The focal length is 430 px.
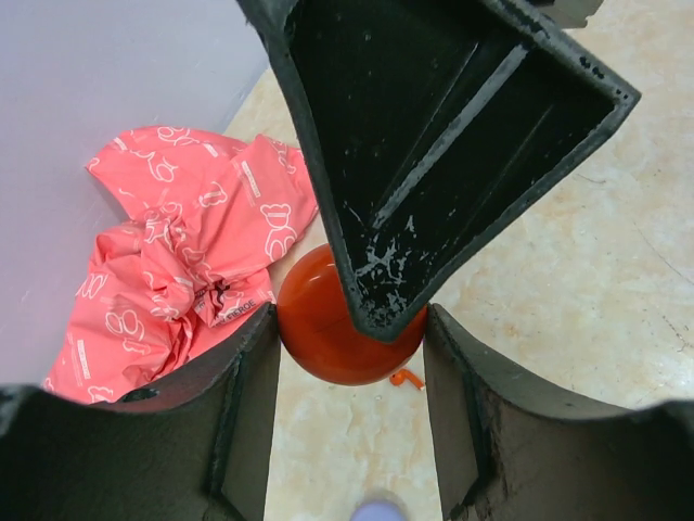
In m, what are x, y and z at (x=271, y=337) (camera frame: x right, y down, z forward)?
(-0.024, 0.023, 0.128)

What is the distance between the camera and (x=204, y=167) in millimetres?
487

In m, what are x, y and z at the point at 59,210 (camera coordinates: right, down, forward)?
(-0.359, -0.063, 0.513)

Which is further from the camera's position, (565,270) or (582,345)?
(565,270)

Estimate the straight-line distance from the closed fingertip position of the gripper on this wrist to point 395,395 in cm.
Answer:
24.7

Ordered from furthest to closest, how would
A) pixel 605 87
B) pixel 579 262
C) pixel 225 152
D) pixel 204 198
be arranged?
1. pixel 225 152
2. pixel 204 198
3. pixel 579 262
4. pixel 605 87

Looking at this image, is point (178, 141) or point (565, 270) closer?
point (565, 270)

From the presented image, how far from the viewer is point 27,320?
1.704ft

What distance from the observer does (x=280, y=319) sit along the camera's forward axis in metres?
0.135

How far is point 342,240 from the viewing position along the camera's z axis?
9.6cm

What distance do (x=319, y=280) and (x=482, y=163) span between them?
62 millimetres

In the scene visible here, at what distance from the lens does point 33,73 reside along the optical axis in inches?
17.93

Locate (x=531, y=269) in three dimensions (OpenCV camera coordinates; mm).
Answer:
(159, 8, 375)

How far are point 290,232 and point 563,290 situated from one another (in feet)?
0.900

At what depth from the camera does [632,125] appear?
0.397 metres

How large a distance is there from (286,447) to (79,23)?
0.515 m

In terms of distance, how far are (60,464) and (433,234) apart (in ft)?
0.254

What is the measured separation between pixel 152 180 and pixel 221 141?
9.4cm

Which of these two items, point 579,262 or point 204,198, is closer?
point 579,262

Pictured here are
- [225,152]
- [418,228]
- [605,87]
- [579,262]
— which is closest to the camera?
[605,87]

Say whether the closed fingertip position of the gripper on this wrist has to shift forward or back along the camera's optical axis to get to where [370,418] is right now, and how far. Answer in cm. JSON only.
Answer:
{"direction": "forward", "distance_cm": 22.3}

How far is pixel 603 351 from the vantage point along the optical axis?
0.325 m

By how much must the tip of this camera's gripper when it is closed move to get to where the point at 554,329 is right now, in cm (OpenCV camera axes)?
(16.5, 3.7, 19.7)

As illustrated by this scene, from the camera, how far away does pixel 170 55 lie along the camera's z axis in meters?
0.569

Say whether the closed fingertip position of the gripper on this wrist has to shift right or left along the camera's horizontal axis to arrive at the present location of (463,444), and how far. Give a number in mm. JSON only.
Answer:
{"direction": "right", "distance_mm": 24}

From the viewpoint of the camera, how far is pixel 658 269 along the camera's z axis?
33.5cm
